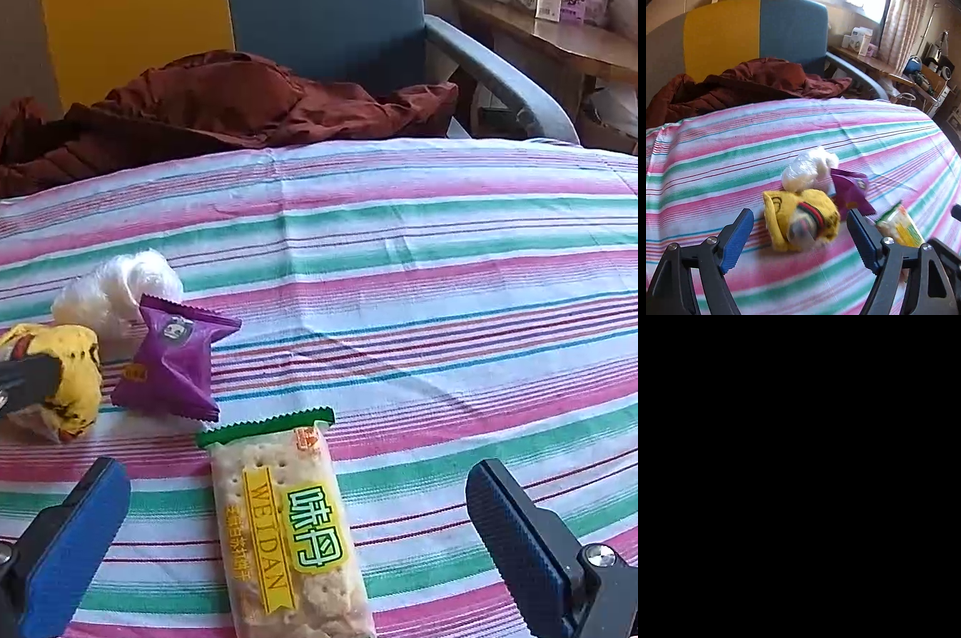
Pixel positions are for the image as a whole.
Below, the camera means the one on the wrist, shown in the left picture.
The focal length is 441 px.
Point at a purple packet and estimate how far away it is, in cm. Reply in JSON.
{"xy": [174, 368], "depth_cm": 19.3}
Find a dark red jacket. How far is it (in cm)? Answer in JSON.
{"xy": [192, 115], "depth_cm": 41.9}
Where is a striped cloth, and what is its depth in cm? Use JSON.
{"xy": [441, 236], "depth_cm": 27.4}
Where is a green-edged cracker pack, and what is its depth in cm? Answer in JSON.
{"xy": [292, 550], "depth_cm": 14.8}
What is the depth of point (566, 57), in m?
0.533
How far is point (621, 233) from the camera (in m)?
0.271
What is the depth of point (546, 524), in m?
0.077
